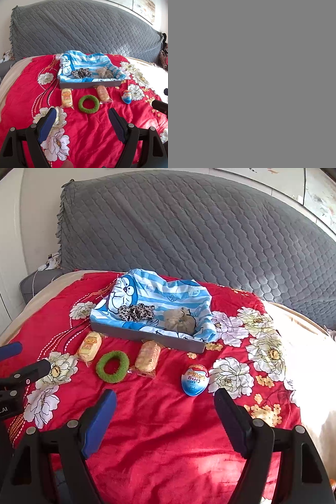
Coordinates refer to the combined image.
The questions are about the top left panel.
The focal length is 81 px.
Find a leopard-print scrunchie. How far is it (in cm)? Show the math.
Position in the image: (81, 73)
Edges: (71, 74), (91, 72)
Size in the image = sqrt((91 - 71)^2 + (74 - 72)^2) = 20 px
Real size: about 10.0 cm
Distance from the camera = focal length * real size / size in the image = 81 * 10.0 / 20 = 40.5 cm
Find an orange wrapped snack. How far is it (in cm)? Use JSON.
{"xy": [102, 95], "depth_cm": 31.5}
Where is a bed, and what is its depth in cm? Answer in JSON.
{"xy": [84, 128], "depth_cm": 23.9}
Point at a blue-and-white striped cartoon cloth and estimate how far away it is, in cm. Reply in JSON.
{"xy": [84, 60], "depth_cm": 49.6}
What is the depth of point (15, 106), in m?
0.24
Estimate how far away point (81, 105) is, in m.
0.29
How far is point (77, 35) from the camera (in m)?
0.61
